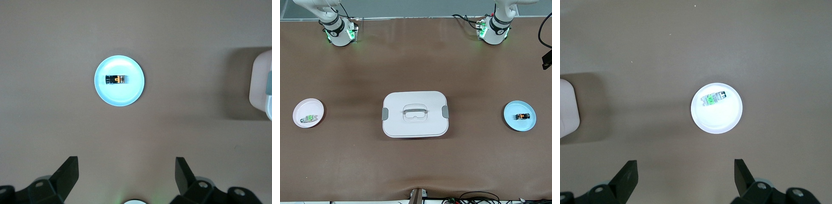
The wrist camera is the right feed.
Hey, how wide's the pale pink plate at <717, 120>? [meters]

In reality, the pale pink plate at <717, 120> is 0.187 m wide.

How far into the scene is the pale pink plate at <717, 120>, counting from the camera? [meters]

The pale pink plate at <717, 120> is at a depth of 0.610 m.

